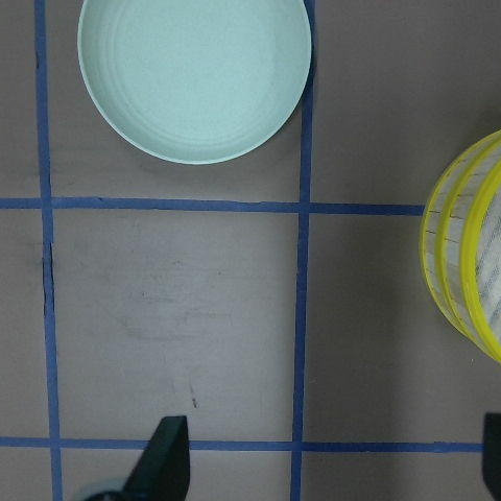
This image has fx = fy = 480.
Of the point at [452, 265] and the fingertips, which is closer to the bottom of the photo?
The fingertips.

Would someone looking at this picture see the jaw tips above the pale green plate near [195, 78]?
No.

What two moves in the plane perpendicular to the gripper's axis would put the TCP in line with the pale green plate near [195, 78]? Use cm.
Left 10 cm and up 18 cm.

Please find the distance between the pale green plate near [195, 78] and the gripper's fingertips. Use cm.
Approximately 37 cm.

